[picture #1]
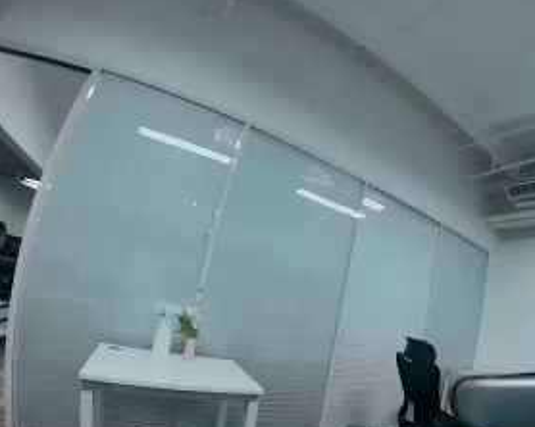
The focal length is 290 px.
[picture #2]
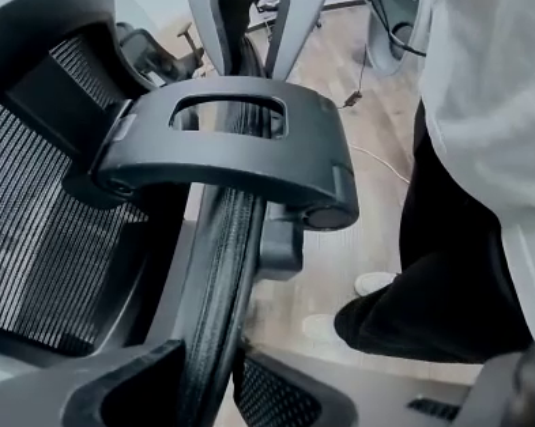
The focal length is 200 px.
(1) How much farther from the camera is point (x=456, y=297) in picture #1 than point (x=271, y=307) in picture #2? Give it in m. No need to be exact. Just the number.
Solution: 1.7
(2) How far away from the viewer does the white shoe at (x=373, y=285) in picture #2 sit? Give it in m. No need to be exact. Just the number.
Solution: 0.7
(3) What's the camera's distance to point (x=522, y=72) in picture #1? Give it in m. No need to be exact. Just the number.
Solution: 1.7
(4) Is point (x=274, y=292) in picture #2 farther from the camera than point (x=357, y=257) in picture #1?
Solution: no
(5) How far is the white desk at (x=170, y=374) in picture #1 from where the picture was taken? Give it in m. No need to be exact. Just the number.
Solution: 1.2
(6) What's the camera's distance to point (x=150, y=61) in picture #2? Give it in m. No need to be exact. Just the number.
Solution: 1.3
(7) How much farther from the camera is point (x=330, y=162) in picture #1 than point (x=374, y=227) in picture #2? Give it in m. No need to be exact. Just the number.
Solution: 1.4
